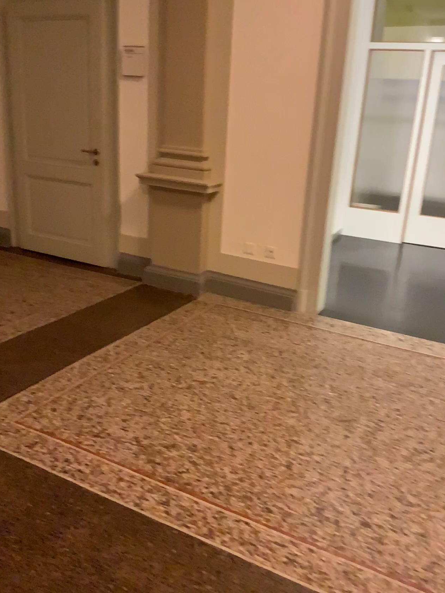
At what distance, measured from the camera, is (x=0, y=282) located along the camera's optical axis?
14.5ft

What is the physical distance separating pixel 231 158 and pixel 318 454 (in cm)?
242

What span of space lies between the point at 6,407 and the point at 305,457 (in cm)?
141

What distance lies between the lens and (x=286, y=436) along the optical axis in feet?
8.55

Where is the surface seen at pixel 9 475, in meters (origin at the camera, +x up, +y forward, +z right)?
(-0.70, 2.22, -0.83)

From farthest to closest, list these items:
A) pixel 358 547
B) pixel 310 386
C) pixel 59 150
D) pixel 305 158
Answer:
pixel 59 150
pixel 305 158
pixel 310 386
pixel 358 547

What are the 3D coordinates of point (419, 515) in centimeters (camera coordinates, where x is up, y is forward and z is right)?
(-83, 215, 74)

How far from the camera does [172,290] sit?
443 cm

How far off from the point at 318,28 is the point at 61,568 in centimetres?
334

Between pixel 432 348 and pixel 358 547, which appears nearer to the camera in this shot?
pixel 358 547

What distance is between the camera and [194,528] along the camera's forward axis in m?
2.01

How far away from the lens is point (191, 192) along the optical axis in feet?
13.8

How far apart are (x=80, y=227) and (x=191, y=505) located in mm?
3327

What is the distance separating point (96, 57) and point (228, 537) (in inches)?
149

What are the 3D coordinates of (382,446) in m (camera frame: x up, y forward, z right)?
(-0.68, 2.57, 0.72)

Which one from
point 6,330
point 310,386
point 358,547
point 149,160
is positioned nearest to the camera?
point 358,547

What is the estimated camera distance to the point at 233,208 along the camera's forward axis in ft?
14.0

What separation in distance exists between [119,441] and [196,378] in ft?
2.34

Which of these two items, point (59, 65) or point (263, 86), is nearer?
point (263, 86)

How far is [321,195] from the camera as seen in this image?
12.9 feet

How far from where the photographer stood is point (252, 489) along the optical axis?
2238 mm

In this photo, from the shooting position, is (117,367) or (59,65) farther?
(59,65)

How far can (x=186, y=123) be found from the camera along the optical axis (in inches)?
164
